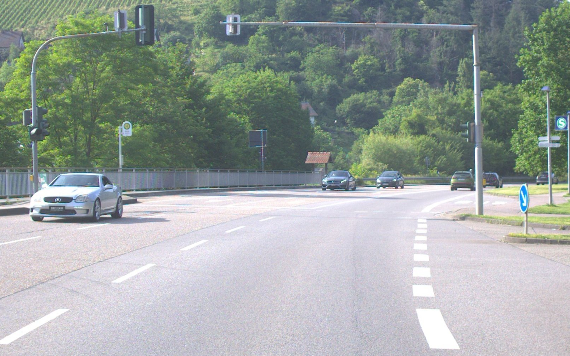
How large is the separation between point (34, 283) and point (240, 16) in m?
24.0

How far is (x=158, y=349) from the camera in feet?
33.5

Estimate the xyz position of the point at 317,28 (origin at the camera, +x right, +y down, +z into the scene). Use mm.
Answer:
(1027, -4652, 38090)

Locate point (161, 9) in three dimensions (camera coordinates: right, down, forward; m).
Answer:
(-4.13, -5.58, 40.41)

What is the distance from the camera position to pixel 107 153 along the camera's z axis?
2685 inches

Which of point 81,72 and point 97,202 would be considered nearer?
point 97,202

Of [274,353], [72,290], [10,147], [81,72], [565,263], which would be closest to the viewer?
[274,353]

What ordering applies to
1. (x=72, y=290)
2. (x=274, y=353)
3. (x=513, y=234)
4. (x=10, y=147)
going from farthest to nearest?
(x=10, y=147) > (x=513, y=234) > (x=72, y=290) > (x=274, y=353)

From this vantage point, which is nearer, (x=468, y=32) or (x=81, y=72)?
(x=468, y=32)

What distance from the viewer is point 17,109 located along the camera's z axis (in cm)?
5810

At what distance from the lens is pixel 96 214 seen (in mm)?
31767

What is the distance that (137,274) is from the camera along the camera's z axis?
17.1m

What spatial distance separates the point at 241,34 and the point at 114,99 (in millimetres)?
28147

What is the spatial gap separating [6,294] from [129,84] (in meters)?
56.5

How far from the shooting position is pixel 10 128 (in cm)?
5813

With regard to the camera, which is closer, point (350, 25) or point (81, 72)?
point (350, 25)

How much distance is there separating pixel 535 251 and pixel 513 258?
2.40 meters

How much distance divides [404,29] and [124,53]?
31.1 m

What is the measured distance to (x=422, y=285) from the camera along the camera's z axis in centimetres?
1648

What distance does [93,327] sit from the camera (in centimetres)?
1149

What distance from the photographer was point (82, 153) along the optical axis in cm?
6570

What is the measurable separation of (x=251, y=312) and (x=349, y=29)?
25847mm

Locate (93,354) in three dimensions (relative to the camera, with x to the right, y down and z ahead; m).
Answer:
(-1.56, 1.42, 9.87)
